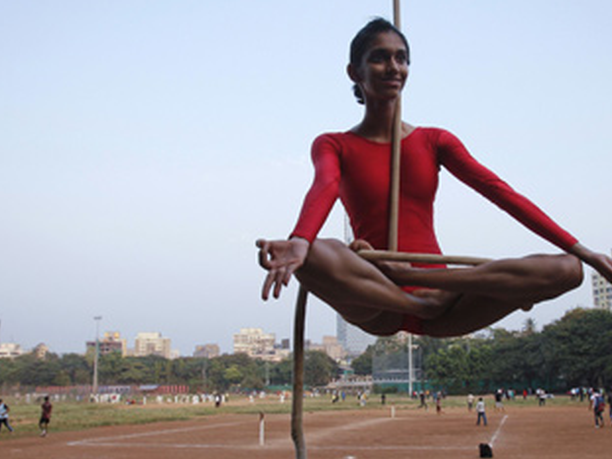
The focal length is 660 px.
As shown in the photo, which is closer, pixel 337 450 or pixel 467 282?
pixel 467 282

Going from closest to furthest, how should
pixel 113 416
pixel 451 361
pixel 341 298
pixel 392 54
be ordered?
pixel 341 298 < pixel 392 54 < pixel 113 416 < pixel 451 361

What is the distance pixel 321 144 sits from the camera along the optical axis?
106 inches

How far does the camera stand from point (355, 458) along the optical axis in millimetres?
17743

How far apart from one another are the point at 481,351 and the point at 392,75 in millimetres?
78164

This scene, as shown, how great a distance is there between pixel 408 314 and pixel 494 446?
1883 cm

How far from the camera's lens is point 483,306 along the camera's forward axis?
2397 millimetres

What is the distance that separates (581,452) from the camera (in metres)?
17.3

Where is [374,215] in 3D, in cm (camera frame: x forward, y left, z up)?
(268, -29, 6)

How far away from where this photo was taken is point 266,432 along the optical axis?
27210mm

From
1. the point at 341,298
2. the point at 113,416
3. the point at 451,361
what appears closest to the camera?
the point at 341,298

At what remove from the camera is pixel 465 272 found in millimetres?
2228

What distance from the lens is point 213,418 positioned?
3981 centimetres

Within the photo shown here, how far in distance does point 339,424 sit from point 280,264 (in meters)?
31.2

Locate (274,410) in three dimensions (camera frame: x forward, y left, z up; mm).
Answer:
(50537, 2193, -13628)

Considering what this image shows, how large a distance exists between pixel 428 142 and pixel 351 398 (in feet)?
258

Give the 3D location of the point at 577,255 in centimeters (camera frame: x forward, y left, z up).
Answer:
(240, -103, -10)

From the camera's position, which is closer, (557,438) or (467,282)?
(467,282)

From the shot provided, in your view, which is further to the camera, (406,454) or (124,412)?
(124,412)

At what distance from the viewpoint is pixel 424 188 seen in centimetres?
277

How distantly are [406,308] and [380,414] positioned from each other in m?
40.0

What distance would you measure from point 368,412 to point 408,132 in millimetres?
41973

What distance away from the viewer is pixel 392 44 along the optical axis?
271cm
